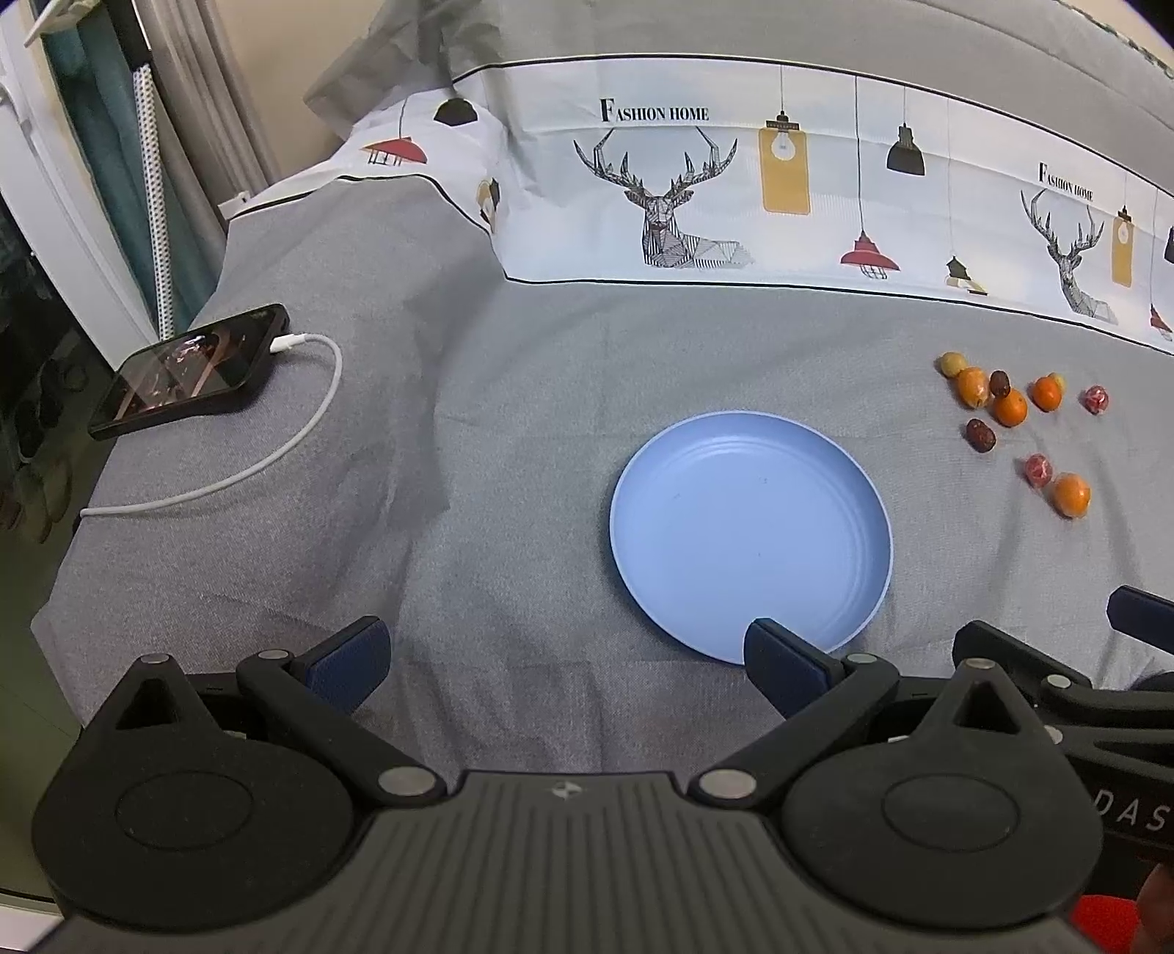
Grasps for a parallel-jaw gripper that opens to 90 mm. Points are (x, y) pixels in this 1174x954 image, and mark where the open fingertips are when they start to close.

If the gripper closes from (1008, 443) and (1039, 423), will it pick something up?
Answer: No

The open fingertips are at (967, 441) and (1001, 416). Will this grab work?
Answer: No

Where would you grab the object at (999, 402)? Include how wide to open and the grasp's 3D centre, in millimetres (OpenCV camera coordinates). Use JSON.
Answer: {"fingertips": [[952, 385], [1026, 422]], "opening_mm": 90, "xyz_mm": [402, -83, 406]}

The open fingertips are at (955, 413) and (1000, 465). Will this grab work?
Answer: Yes

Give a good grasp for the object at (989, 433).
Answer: [[955, 413], [1002, 463]]

